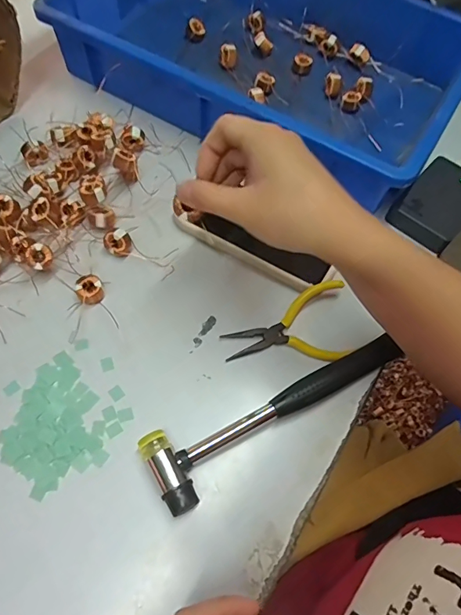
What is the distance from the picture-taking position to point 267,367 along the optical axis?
1.225 feet

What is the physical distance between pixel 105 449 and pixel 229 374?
0.379 feet

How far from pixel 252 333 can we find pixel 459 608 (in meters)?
0.234

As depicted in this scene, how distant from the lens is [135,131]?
455mm

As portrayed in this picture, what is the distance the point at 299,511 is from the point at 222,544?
2.45 inches

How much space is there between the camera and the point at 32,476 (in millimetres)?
314

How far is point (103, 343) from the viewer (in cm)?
37.1

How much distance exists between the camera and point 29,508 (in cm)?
30.4

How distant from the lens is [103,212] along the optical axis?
1.352 ft

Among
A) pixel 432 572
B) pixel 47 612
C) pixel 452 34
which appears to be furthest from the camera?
pixel 452 34

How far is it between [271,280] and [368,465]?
0.226 meters

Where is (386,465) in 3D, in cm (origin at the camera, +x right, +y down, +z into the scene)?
(16.8, 17.0, 46.5)

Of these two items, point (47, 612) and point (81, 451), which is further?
point (81, 451)

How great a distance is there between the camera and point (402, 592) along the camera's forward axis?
0.685 ft

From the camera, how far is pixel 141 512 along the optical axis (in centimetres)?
31.1

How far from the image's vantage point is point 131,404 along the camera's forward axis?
0.349 meters

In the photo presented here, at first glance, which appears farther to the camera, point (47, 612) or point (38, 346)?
point (38, 346)

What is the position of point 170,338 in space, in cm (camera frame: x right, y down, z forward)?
(-5.3, 2.8, 38.1)

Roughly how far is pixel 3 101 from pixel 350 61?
1.345 ft

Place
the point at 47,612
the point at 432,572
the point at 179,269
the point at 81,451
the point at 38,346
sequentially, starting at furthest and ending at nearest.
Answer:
1. the point at 179,269
2. the point at 38,346
3. the point at 81,451
4. the point at 47,612
5. the point at 432,572

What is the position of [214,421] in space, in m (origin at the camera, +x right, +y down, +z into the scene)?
(-0.013, 0.094, 0.350)

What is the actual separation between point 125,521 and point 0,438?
116 millimetres

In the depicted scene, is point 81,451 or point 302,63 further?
point 302,63
